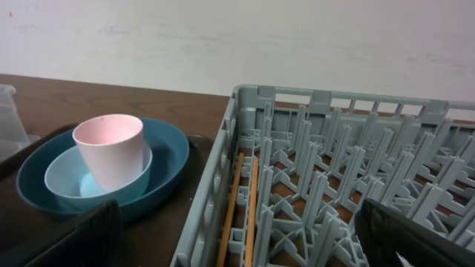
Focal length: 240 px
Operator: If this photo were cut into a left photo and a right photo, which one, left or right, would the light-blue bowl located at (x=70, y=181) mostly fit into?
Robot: Left.
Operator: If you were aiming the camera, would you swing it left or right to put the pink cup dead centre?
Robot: Left.
